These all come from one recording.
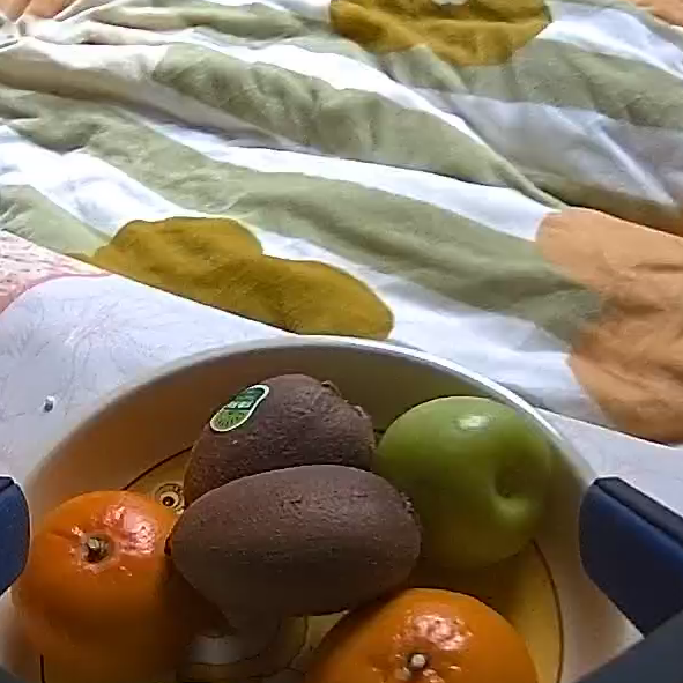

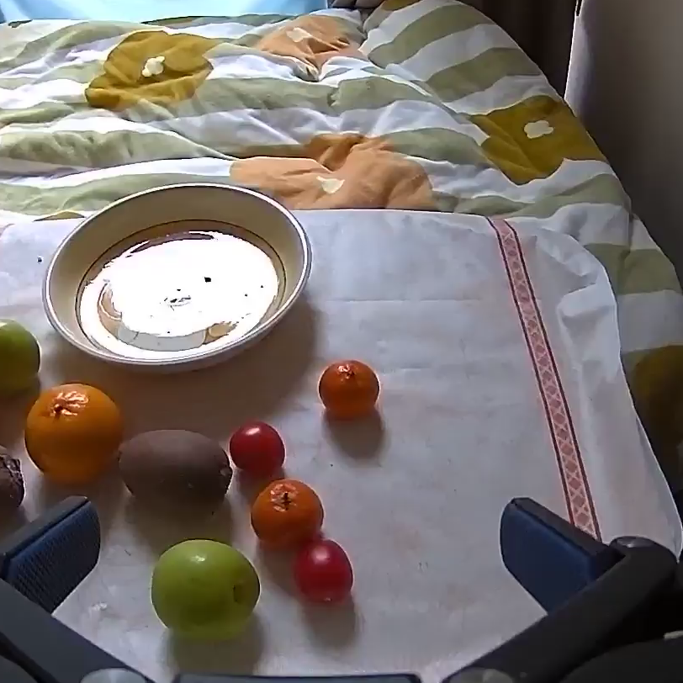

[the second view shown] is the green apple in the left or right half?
Left.
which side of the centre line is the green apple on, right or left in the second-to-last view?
Right.
